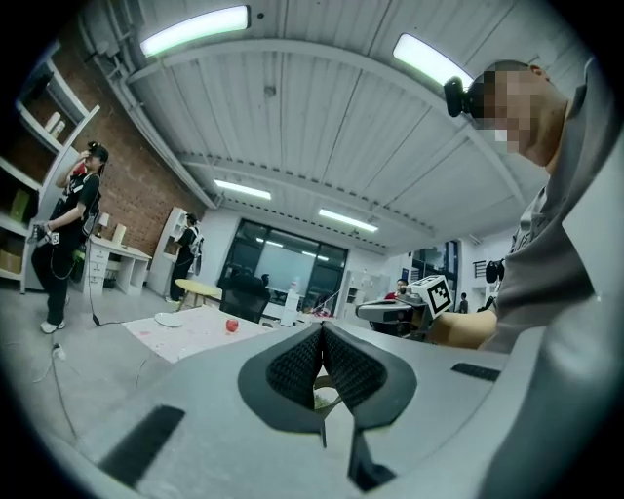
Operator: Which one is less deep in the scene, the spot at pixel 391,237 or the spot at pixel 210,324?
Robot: The spot at pixel 210,324.
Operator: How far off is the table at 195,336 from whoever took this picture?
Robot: 54.9 cm.
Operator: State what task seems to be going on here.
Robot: A person wearing a head-mounted device seems to be using a hand-held gripper, perhaps to record object-handling demonstrations.
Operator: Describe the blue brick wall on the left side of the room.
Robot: The brick wall on the left is reddish-brown, not blue.
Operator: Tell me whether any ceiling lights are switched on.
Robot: Yes, several are on.
